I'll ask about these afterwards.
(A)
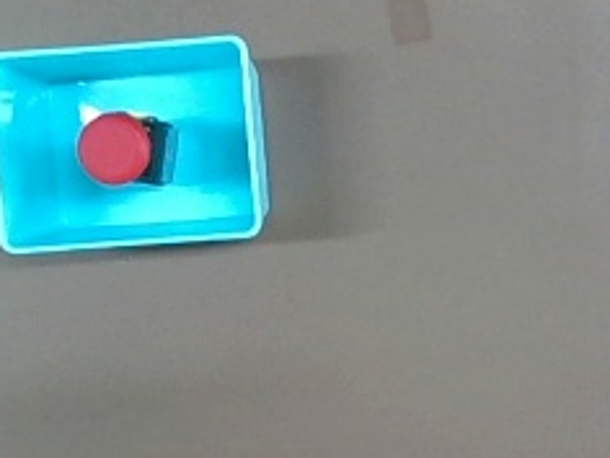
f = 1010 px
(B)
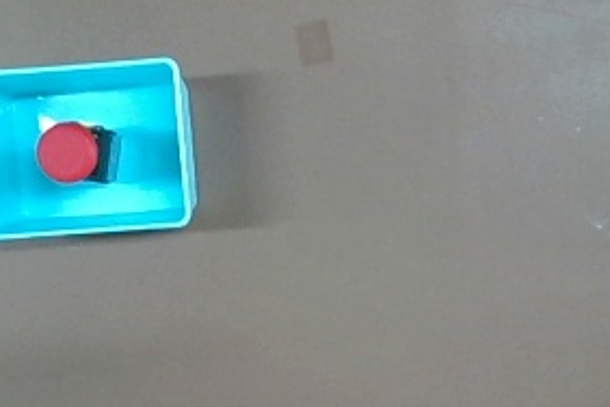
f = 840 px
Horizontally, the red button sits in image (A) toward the left.
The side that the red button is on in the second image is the left.
